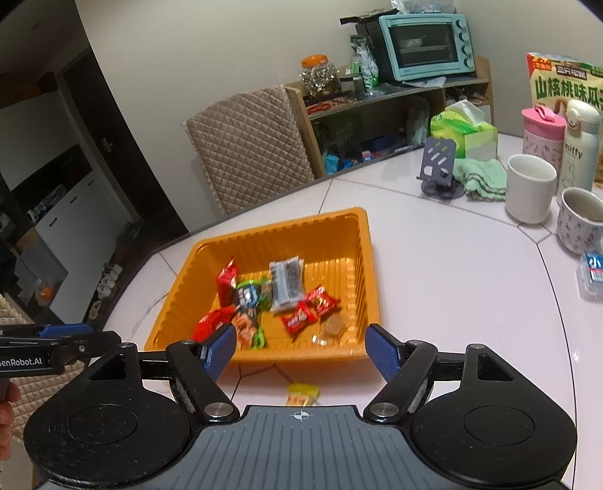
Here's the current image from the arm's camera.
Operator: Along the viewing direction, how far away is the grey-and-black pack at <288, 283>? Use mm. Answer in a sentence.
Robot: Measured from the camera, the grey-and-black pack at <288, 283> is 372 mm away.
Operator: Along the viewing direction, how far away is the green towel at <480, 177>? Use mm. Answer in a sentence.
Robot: Measured from the camera, the green towel at <480, 177> is 392 mm away.
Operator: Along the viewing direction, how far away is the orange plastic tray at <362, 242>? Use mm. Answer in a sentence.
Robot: Measured from the camera, the orange plastic tray at <362, 242> is 323 mm away.
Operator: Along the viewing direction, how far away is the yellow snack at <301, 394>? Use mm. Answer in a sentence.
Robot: Measured from the camera, the yellow snack at <301, 394> is 268 mm away.
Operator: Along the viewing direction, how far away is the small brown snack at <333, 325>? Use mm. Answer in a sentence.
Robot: Measured from the camera, the small brown snack at <333, 325> is 318 mm away.
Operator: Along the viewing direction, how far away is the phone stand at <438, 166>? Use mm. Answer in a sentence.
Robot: Measured from the camera, the phone stand at <438, 166> is 415 mm away.
